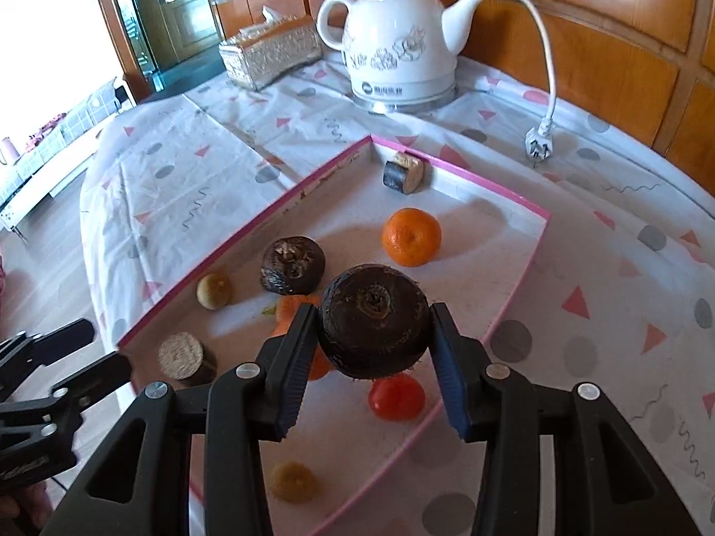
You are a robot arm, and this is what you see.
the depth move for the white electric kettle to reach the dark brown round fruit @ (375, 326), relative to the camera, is closer
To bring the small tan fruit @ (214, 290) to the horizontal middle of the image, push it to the right.
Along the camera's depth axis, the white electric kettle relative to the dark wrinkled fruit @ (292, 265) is farther.
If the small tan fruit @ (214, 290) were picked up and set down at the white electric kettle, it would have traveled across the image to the right.
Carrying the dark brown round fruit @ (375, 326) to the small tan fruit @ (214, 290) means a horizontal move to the left in the frame.
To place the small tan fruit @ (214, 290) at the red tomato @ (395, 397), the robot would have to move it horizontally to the right in the image.
